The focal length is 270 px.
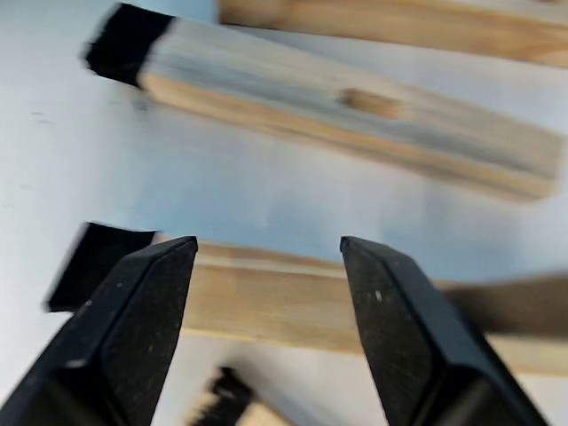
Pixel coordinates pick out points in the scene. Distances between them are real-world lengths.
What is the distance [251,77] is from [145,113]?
58 millimetres

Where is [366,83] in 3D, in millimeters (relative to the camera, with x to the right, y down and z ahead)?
(45, -72, 134)

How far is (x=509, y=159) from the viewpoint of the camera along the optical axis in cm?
13.8

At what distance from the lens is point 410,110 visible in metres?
0.14

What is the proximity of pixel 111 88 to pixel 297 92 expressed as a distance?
0.315ft

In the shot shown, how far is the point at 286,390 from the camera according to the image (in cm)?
11.6

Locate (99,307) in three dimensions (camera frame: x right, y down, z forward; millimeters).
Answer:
(-38, 17, 58)

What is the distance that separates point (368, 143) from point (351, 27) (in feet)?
0.25

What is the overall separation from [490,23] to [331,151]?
11.5cm

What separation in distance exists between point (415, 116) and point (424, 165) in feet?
0.08

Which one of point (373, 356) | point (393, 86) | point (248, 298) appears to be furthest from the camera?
point (393, 86)

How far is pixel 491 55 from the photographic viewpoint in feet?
0.55

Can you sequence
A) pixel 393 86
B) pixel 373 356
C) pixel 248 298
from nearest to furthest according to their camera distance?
1. pixel 373 356
2. pixel 248 298
3. pixel 393 86

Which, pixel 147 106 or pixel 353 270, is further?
pixel 147 106

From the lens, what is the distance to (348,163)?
14.8 centimetres

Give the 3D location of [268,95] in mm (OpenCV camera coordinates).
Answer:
(-3, -63, 127)

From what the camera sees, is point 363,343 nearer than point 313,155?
Yes

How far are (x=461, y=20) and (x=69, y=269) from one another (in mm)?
234

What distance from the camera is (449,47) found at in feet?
0.54

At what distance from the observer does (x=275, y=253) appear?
0.12 metres

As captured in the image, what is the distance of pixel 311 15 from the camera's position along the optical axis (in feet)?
0.48

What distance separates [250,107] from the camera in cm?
12.8

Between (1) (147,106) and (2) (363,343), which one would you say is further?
(1) (147,106)
